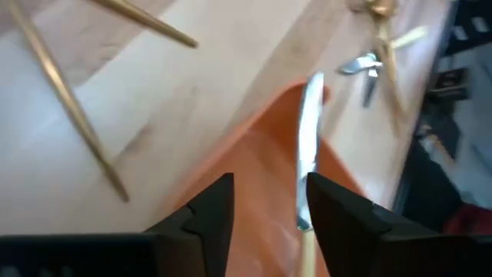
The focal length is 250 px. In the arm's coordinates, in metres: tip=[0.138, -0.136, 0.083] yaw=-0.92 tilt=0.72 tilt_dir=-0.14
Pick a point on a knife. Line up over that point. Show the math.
Knife: pixel (308, 154)
Spot straight below the gripper: (198, 180)
Offset right in the picture ≈ 0.015 m
Offset up in the picture ≈ 0.013 m
Picture right, in the arm's axes = (cos(yaw), sin(yaw)) = (cos(-0.92), sin(-0.92)) = (0.606, -0.796)
Picture up, in the arm's axes = (-sin(yaw), cos(yaw)) = (0.796, 0.606)
Move = offset right × picture right + offset up × picture up = 0.015 × (0.606, -0.796) + 0.013 × (0.796, 0.606) = (0.019, -0.004) m
Goal = tip + move = (0.138, -0.136) + (0.019, -0.004) = (0.157, -0.140) m
Distance to move = √(0.019² + (-0.004)²) = 0.019 m
Already lined up (within 0.02 m)? 0.019 < 0.02, so yes
